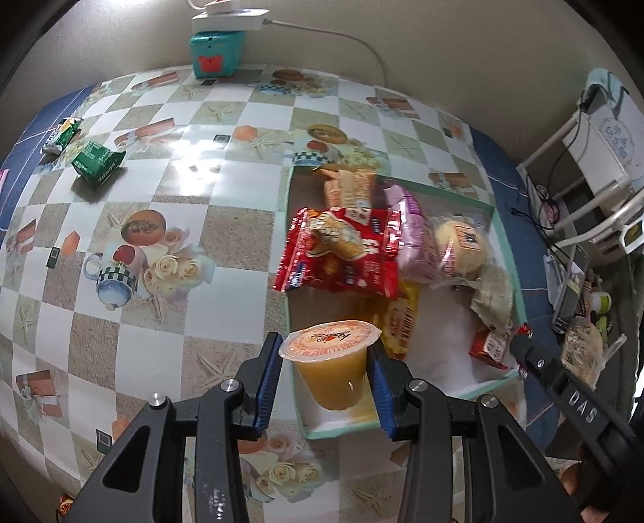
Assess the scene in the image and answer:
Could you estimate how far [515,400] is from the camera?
0.754 ft

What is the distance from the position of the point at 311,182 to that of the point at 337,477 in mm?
276

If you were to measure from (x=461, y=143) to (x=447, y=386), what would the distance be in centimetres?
42.2

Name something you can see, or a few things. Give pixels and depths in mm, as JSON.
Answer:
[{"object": "jelly cup", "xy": [332, 364], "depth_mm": 91}, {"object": "tray", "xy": [508, 258], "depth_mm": 267}]

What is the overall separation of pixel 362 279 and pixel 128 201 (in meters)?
0.245

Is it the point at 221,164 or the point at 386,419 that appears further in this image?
the point at 221,164

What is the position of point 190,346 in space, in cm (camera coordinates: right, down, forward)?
(-10.4, 5.6, 17.4)

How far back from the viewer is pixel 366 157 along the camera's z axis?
282 millimetres

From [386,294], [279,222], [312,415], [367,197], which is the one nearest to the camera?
[386,294]

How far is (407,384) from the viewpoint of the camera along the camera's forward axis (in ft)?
0.241

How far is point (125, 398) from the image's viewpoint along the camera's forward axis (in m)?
0.141

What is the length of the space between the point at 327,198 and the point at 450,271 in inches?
5.06

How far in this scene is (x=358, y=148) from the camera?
0.285 meters

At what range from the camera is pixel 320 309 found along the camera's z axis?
0.204 meters

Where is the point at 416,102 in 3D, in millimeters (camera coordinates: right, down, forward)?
(182, -331, 360)

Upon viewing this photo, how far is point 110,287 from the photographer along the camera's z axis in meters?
0.166

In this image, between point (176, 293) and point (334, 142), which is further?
point (334, 142)

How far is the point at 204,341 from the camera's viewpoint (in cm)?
17.8
